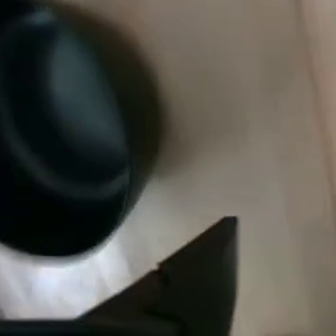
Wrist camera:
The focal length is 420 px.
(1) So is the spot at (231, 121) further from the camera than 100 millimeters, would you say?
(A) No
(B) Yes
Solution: B
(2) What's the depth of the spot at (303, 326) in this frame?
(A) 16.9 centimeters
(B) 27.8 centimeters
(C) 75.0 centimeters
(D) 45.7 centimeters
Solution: B
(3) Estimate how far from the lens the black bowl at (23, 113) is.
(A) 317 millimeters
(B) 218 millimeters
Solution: A
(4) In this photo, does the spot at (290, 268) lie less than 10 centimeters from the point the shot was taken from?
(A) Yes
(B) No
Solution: B
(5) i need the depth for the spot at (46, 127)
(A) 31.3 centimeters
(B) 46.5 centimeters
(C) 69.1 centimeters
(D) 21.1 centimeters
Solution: A
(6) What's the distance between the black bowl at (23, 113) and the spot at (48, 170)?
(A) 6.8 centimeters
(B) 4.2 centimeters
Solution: B
